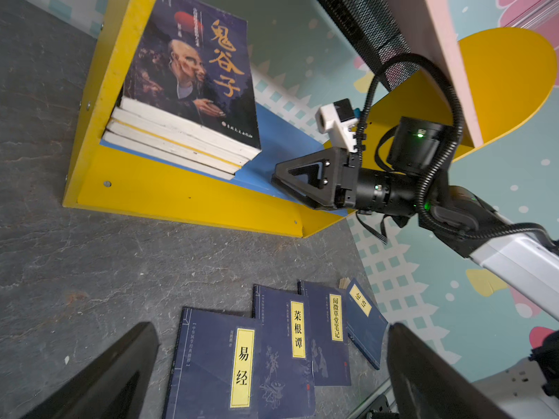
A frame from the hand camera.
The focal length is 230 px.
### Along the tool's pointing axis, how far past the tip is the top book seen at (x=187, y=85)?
21.0 centimetres

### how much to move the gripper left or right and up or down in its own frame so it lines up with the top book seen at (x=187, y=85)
Left: 8.3 centimetres, up: 8.1 centimetres

